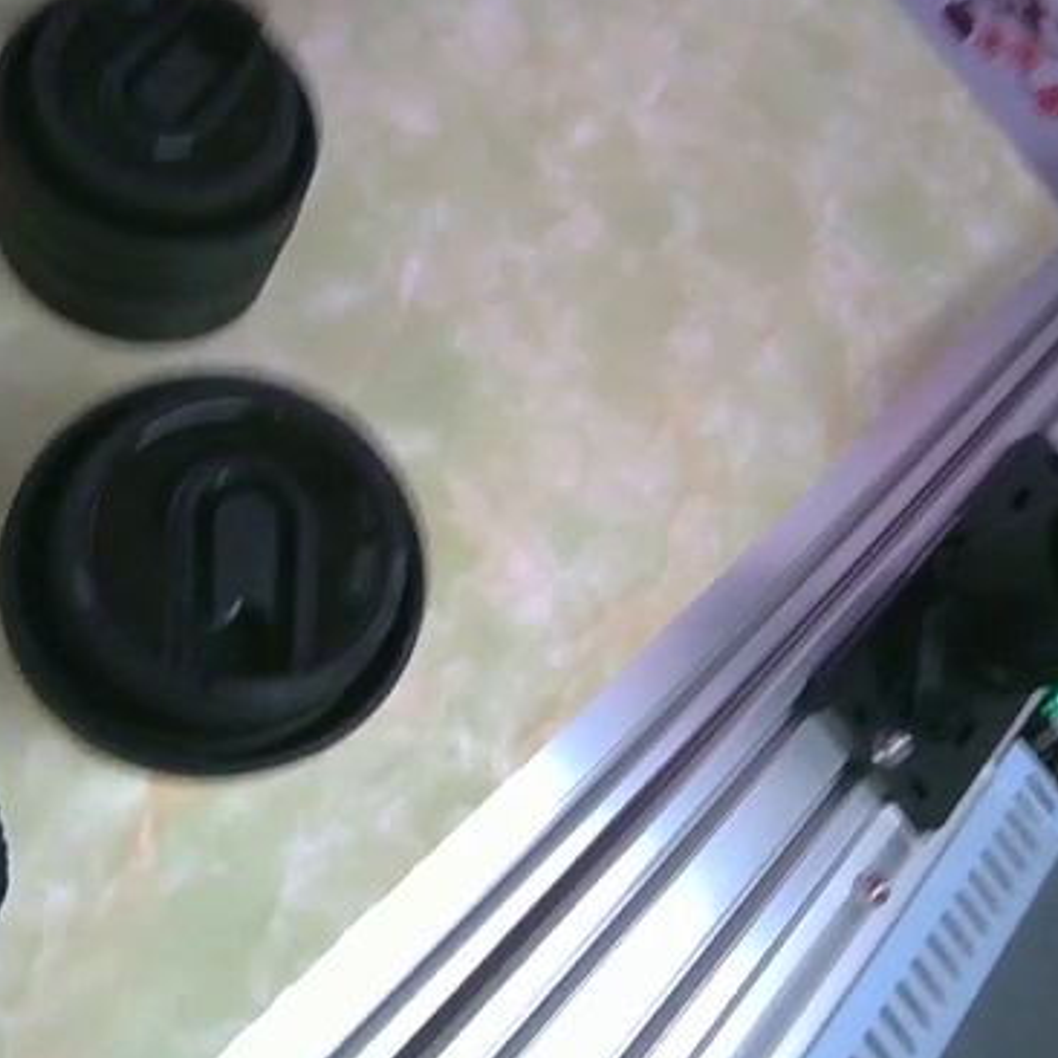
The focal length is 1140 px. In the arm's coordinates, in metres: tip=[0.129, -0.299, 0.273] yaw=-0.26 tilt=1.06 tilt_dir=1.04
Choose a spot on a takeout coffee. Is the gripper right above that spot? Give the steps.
Takeout coffee: pixel (212, 576)
Going straight down, the gripper lands at: (124, 904)
Gap right in the image ≈ -0.009 m (as if seen from straight overhead; perspective puts the point's pixel right of the landing spot)
Gap up in the image ≈ 0.053 m
Image right, in the arm's axes = (cos(yaw), sin(yaw)) = (cos(-0.26), sin(-0.26)) = (0.966, -0.257)
Image up, in the arm's axes = (-sin(yaw), cos(yaw)) = (0.257, 0.966)
Move = gap right · image right + gap up · image up = -0.009 · (0.966, -0.257) + 0.053 · (0.257, 0.966) = (0.005, 0.054) m
Target = tip + move = (0.129, -0.299) + (0.005, 0.054) = (0.134, -0.245) m
Distance to move = √(0.005² + 0.054²) = 0.054 m
Lined up (within 0.02 m)? 0.054 ≥ 0.02, so no
